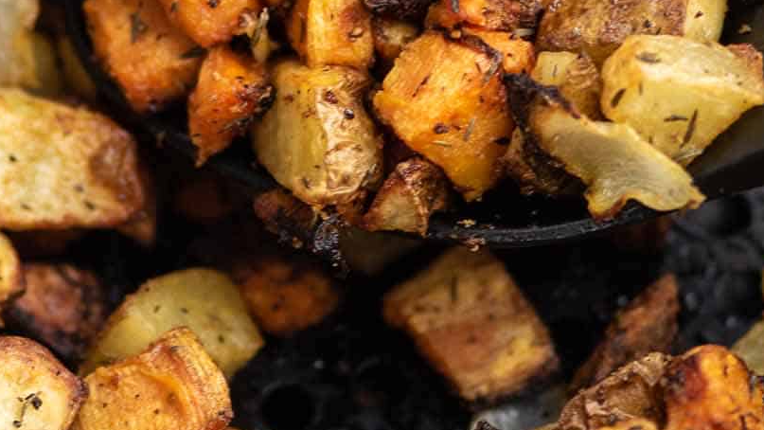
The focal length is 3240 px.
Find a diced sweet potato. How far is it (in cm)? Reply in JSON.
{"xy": [472, 324], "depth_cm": 38.3}
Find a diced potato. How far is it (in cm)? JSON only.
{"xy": [16, 160], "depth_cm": 38.0}
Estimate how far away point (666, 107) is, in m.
0.358
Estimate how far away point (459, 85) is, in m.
0.360
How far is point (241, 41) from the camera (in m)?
0.372
